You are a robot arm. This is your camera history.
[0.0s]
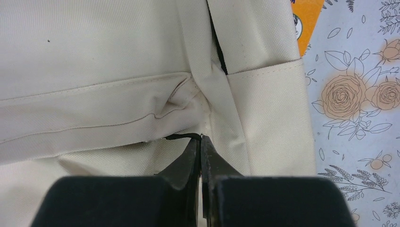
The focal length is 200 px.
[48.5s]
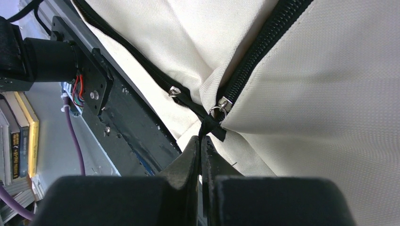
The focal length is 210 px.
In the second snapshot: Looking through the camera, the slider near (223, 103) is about 16.7 cm away.
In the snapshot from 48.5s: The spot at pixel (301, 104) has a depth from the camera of 14.7 cm.
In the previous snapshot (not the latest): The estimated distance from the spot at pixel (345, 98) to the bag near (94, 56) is 21.9 cm.
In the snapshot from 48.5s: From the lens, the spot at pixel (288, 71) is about 14.5 cm away.
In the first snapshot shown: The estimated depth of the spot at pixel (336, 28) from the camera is 17.5 cm.
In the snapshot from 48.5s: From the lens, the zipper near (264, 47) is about 14.5 cm away.
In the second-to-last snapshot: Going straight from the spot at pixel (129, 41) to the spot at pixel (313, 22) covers 14.6 cm.
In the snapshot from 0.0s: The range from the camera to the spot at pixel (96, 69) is 15.9 cm.
